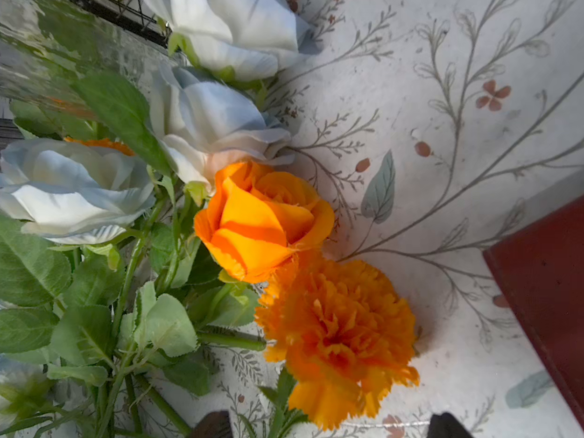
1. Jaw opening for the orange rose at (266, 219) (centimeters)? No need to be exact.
6 cm.
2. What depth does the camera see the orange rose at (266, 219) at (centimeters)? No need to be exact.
14 cm.
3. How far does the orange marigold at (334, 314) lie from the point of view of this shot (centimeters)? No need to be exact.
13 cm.
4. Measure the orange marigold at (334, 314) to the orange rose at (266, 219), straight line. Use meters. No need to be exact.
0.05 m.
